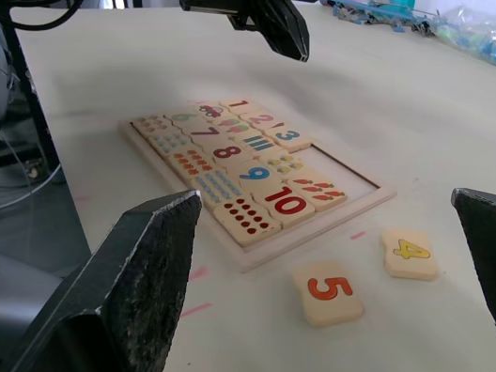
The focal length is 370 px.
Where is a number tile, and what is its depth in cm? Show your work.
Position in the image: (410, 257)
Edge pixels: (385, 254), (432, 254)
Size in the image = 432 − 385 = 47 px
Real size ≈ 2.8 cm
Distance from the camera = focal length × real size ÷ size in the image = 370 × 2.8 ÷ 47 = 22.0 cm
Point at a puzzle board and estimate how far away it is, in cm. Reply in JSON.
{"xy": [274, 189], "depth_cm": 24.7}
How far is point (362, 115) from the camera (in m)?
0.369
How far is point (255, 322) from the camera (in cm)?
16.7
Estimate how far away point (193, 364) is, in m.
0.149
